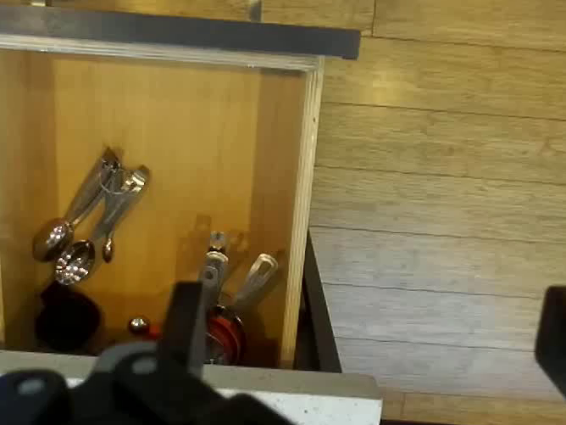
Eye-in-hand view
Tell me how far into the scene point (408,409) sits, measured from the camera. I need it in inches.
Approximately 61.9 in.
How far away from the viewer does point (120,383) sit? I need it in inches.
4.3 in, roughly.
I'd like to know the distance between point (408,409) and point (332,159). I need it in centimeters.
Around 68.1 cm.
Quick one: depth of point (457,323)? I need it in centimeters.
Around 150.4 cm.
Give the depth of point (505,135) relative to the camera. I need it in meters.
Somewhere near 1.373 m.
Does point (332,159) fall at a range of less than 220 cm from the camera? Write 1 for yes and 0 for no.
1
